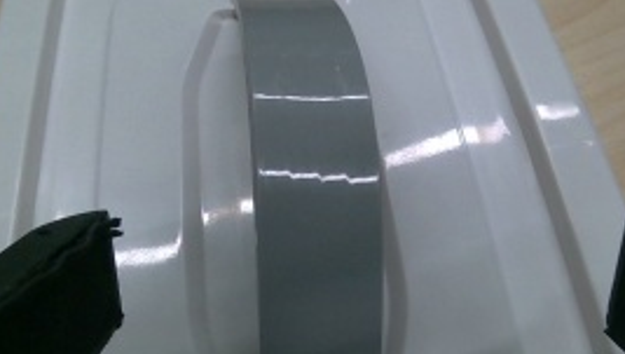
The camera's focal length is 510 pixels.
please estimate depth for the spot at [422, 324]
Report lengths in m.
0.126 meters
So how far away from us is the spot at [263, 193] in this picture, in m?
0.097 meters
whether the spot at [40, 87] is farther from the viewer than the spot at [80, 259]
Yep
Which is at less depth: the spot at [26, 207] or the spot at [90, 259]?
The spot at [90, 259]
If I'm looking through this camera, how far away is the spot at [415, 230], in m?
0.137 meters
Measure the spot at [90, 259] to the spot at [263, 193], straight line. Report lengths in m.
0.034 meters
